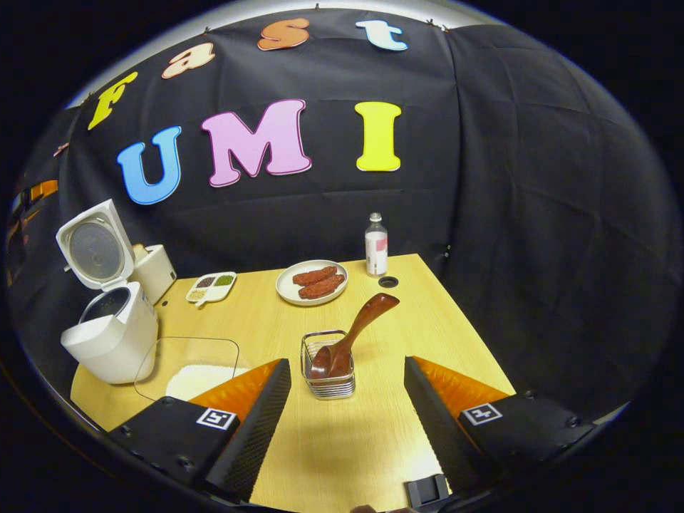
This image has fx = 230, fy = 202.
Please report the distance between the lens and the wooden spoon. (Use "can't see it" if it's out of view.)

The distance between the lens and the wooden spoon is 11.6 inches.

